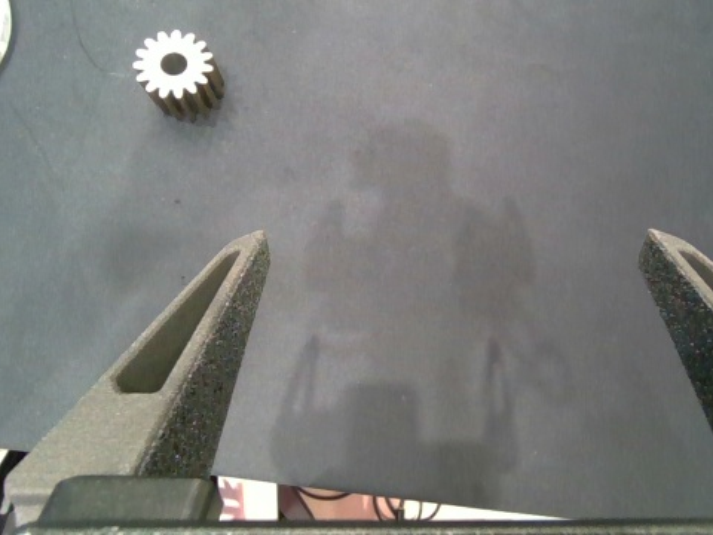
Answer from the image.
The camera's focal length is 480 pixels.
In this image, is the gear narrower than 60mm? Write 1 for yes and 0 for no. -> 1
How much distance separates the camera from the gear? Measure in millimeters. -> 263mm.
